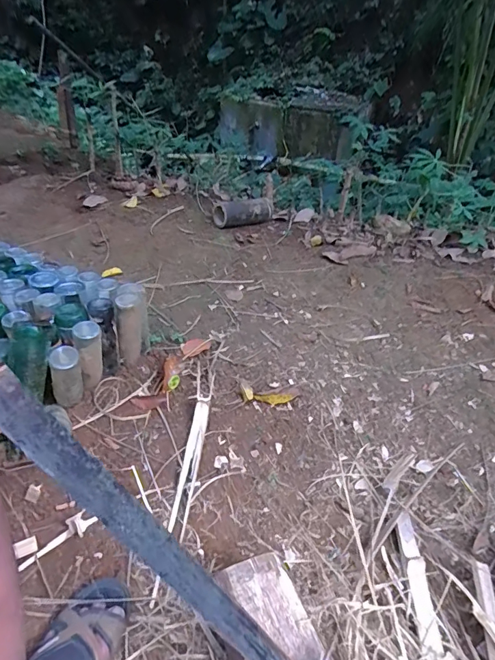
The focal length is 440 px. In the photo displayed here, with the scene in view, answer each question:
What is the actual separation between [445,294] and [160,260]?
1.015m

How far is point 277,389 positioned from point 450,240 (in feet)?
4.146

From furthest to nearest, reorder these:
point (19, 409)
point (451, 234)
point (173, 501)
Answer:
point (451, 234), point (173, 501), point (19, 409)

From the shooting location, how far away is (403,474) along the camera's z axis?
90.9 cm

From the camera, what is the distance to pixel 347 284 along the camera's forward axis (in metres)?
1.546

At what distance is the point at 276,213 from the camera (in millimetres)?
2042

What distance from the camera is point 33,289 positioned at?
1058mm

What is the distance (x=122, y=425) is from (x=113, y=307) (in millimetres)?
268

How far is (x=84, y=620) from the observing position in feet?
2.182

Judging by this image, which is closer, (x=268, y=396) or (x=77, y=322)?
(x=77, y=322)

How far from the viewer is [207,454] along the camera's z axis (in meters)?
0.929

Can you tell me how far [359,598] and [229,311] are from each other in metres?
0.866

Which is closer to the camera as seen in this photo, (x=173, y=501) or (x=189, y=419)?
(x=173, y=501)

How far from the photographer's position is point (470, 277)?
64.82 inches

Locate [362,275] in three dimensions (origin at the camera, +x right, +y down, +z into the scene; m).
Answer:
(0.425, -0.203, 1.618)

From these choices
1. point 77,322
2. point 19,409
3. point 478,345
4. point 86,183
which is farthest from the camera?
point 86,183

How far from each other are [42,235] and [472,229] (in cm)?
181.6

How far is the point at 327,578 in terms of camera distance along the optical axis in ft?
2.503

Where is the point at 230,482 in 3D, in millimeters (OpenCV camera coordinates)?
(-35, 311, 892)

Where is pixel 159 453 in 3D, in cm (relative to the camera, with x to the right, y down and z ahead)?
(-18.6, 26.2, 93.1)

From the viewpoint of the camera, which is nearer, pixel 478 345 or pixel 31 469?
pixel 31 469

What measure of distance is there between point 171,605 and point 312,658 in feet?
0.833

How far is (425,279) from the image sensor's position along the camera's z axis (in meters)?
1.609
